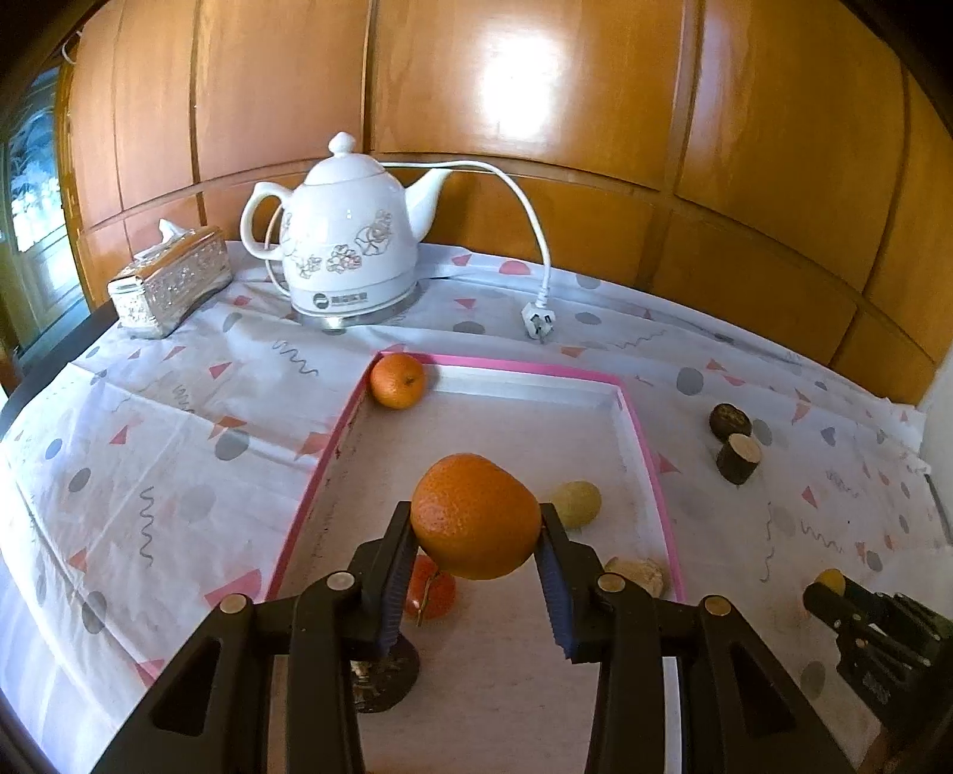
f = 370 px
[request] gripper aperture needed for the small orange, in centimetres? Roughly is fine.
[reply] 4 centimetres
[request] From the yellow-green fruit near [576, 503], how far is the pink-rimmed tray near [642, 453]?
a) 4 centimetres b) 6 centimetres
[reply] b
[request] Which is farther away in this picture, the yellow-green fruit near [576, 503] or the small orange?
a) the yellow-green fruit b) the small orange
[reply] b
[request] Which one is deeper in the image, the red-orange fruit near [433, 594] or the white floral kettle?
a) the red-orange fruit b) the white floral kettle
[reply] b
